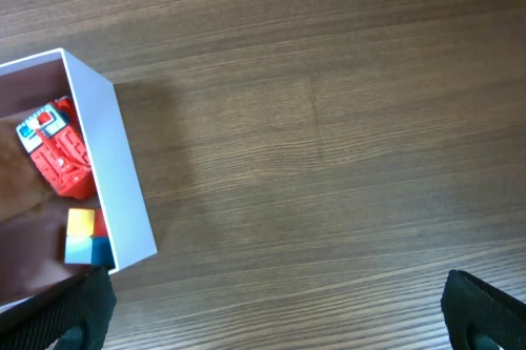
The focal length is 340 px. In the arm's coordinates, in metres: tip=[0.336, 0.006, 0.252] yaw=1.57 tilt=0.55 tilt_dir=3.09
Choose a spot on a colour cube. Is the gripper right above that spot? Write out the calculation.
Colour cube: pixel (86, 240)
Spot straight below the gripper: (269, 223)
Error right in the image: about -0.164 m
Error up in the image: about -0.013 m
Image right, in the arm's axes = (cos(yaw), sin(yaw)) = (cos(1.57), sin(1.57)) = (0.001, 1.000)
Image up, in the arm's axes = (-sin(yaw), cos(yaw)) = (-1.000, 0.001)
Move = error right * image right + error up * image up = -0.164 * (0.001, 1.000) + (-0.013) * (-1.000, 0.001) = (0.013, -0.164) m
New position = tip + move = (0.336, 0.006) + (0.013, -0.164) = (0.349, -0.158) m
Distance to move = sqrt(0.013^2 + (-0.164)^2) = 0.165 m
Lined up (within 0.02 m)? 0.165 >= 0.02, so no
